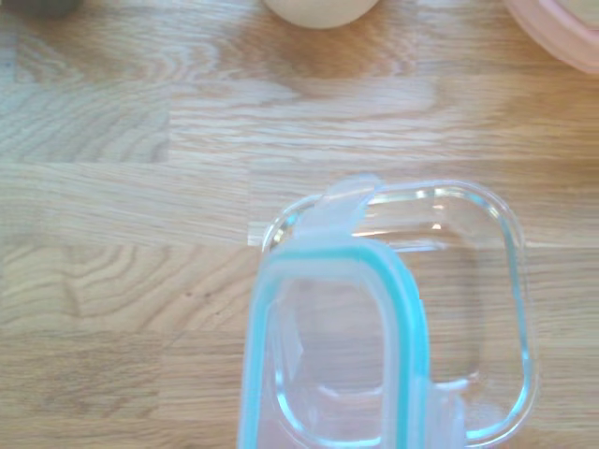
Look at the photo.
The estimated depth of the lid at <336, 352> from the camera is 32.8 cm.
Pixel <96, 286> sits 34.0 cm from the camera.
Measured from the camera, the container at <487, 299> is 32.2 cm away.
